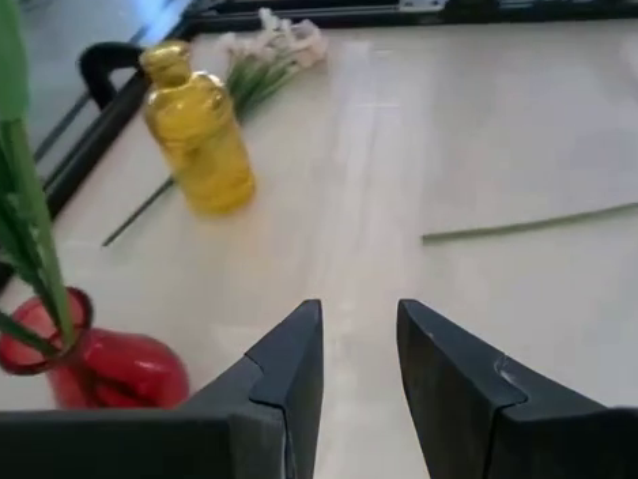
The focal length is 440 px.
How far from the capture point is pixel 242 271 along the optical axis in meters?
0.335

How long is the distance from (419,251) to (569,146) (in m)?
0.174

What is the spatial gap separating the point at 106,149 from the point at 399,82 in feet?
1.035

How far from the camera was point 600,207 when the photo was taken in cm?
33.1

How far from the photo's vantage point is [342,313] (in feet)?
0.987

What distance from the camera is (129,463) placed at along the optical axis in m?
0.036

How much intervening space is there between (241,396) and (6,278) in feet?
1.251

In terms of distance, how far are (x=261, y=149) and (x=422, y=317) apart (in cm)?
35.7

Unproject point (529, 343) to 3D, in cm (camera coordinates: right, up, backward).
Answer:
(13.1, -6.4, -27.1)

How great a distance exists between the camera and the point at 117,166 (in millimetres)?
436

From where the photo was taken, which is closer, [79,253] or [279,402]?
[279,402]

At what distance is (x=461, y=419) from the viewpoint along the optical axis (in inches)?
2.67

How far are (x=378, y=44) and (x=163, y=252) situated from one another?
0.357m

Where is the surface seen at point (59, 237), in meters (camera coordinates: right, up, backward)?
(-0.227, 0.002, -0.382)

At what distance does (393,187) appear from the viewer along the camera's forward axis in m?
0.372

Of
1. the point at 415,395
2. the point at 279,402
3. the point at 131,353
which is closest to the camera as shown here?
the point at 279,402

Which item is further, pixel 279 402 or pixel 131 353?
pixel 131 353

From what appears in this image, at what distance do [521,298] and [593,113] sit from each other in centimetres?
22.2

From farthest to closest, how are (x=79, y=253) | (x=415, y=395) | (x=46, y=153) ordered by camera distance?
(x=46, y=153), (x=79, y=253), (x=415, y=395)

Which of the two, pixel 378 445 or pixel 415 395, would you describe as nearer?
pixel 415 395

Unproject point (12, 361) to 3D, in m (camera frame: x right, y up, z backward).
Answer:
(-0.128, -0.051, -0.181)

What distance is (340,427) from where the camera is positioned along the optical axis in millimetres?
253

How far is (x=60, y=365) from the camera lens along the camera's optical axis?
0.182 m
